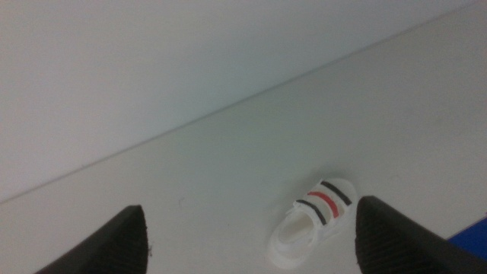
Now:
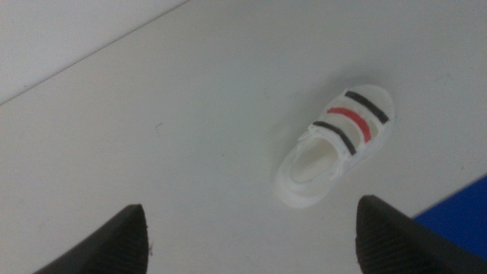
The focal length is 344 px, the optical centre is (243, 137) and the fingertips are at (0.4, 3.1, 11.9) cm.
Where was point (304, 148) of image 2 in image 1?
[290, 220]
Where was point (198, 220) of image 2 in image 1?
out of view
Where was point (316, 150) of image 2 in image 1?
[299, 223]
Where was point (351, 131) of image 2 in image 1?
[324, 208]
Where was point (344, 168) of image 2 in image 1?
[318, 236]
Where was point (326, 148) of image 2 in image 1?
[306, 221]
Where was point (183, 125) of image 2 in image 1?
[200, 201]
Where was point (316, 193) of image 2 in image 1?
[299, 256]
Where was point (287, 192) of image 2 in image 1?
[276, 254]
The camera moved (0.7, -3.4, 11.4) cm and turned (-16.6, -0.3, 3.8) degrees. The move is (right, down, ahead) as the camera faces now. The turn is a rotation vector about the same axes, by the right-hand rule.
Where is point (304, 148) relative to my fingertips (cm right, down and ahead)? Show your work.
In image 1: (290, 220)
Lens distortion: small
With the camera's turn undone = (290, 220) rotated by (16.6, 0.3, -3.8) degrees = (293, 116)
Shift in y = 116 − 148 = -32 px
Pixels from centre = 116 − 137 = -21 px
Depth = (focal length × move down − pixels from centre × move ahead) / shift = (344 × (-3.4) − (-21) × 11.4) / (-32) = (-1169.6 − (-239.4)) / (-32) = -930.2 / (-32) = 29.1 cm
Right of the camera = (x − centre x) × depth / focal length = (304 − 243) × 29.1 / 344 = 5.2 cm
Down from the camera = (y − centre y) × depth / focal length = (148 − 137) × 29.1 / 344 = 0.9 cm
Offset = (right, down, depth) − fingertips = (5.2, 0.9, 29.1) − (0.4, 3.1, 11.9) = (4.8, -2.2, 17.2) cm
Would closing now pinch that exact spot? no
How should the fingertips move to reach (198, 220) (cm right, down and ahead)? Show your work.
In image 1: out of view, so can't triangulate
Estimated depth ≈ 31.5 cm
Right of the camera = (x − centre x) × depth / focal length = (198 − 243) × 31.5 / 344 = -4.1 cm
Down from the camera = (y − centre y) × depth / focal length = (220 − 137) × 31.5 / 344 = 7.6 cm
Offset = (right, down, depth) − fingertips = (-4.1, 7.6, 31.5) − (0.4, 3.1, 11.9) = (-4.5, 4.5, 19.6) cm
Would closing now pinch that exact spot? no
